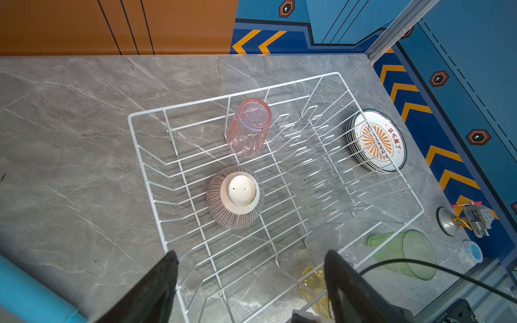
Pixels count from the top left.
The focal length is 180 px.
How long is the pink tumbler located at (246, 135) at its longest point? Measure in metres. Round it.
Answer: Roughly 0.12 m.
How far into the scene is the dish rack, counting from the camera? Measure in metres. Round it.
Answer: I'd say 0.44 m.
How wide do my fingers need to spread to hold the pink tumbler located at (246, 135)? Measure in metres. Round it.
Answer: Around 0.07 m, I'd say.
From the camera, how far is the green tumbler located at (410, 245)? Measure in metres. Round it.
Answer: The depth is 0.35 m.
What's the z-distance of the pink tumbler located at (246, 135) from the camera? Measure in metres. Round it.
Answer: The depth is 0.33 m.
